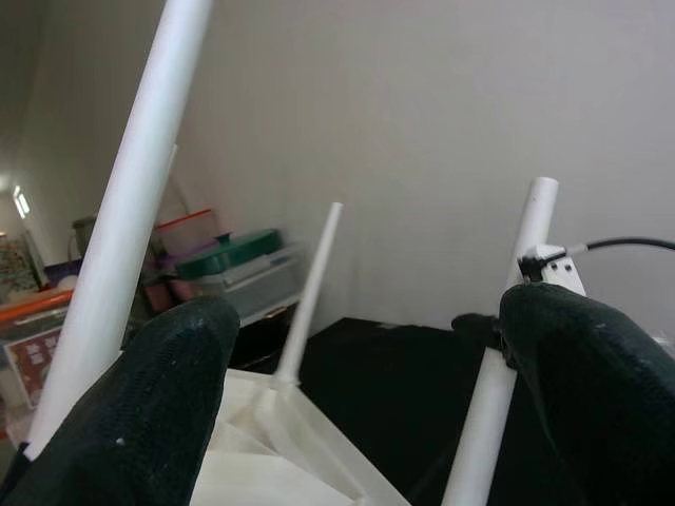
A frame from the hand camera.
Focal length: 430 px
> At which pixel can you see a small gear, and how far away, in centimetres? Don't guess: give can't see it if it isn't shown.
can't see it
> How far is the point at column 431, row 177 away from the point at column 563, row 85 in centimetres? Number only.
28.3
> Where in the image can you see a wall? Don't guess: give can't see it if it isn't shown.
column 423, row 136
